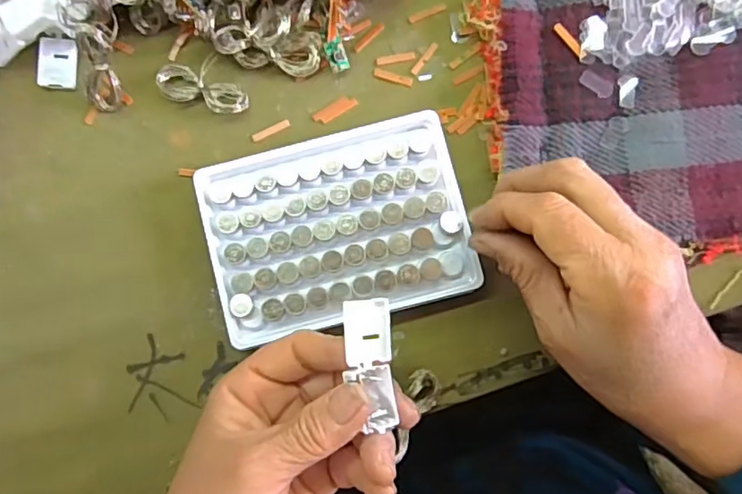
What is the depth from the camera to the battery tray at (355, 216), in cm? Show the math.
Opposite edges: (209, 260), (462, 195)
True size across the view ≈ 13.4 cm
Apparent size = √((462 - 209)² + (260 - 195)²) = 261 px
Focal length ≈ 570 px
Distance = focal length · true size / apparent size = 570 · 13.4 / 261 = 29.3 cm
